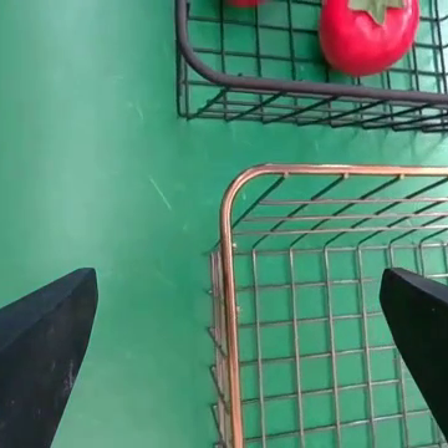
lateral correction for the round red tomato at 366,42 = right
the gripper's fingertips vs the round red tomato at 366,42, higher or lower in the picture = lower
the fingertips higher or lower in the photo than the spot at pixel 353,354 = higher
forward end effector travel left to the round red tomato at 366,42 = 8 inches
